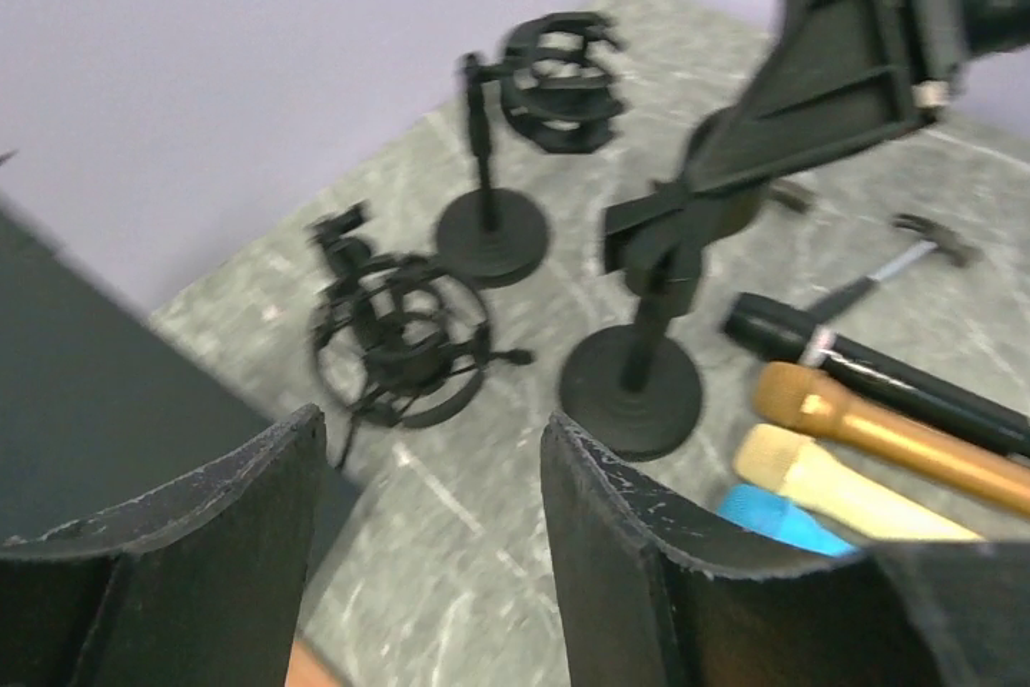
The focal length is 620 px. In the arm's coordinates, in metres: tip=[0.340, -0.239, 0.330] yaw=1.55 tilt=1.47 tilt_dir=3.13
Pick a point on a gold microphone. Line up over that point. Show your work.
Gold microphone: pixel (803, 400)
Spot straight below the gripper: (511, 628)
Offset right in the picture ≈ 0.207 m
Offset up in the picture ≈ 0.133 m
Picture right, in the arm's axes = (cos(yaw), sin(yaw)) = (cos(1.55), sin(1.55)) = (0.021, 1.000)
Picture up, in the arm's axes = (-sin(yaw), cos(yaw)) = (-1.000, 0.021)
Move = offset right × picture right + offset up × picture up = 0.207 × (0.021, 1.000) + 0.133 × (-1.000, 0.021) = (-0.129, 0.210) m
Goal = tip + move = (0.340, -0.239) + (-0.129, 0.210) = (0.211, -0.029) m
Length of the move = √((-0.129)² + 0.210²) = 0.246 m
Lined up before the move (within 0.02 m)? 0.246 ≥ 0.02, so no
